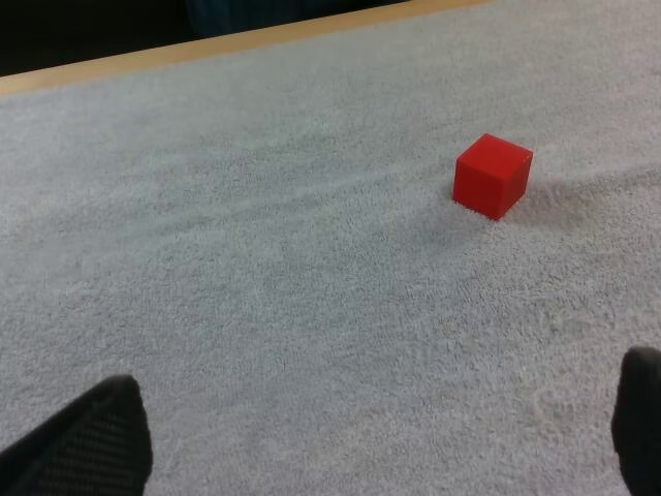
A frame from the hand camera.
Measure pixel (575, 291) to pixel (183, 149), straight line.
A: 2.392 meters B: 1.242 meters C: 0.335 meters D: 0.645 meters
=> C
Camera-to-pixel (266, 327) range?
A: 0.141 meters B: 0.401 meters C: 0.238 meters
=> B
In this image, is pixel (263, 382) over 0.5 meters away from the camera?
A: No B: Yes
=> A
depth of pixel (183, 149)
A: 0.260 meters B: 0.125 meters C: 0.538 meters
=> C
What depth does the camera see pixel (336, 155) at?
A: 0.520 meters B: 0.991 meters C: 1.890 meters
=> A
Estimate the distance between the camera and pixel (223, 131).
A: 0.552 meters B: 0.299 meters
=> A
Tell me how far it is between pixel (223, 131) and pixel (501, 219).
A: 0.473 meters B: 0.253 meters
=> B
Depth of pixel (575, 291) from the viewer?
A: 0.405 meters B: 0.140 meters C: 0.082 meters D: 0.238 meters
=> A
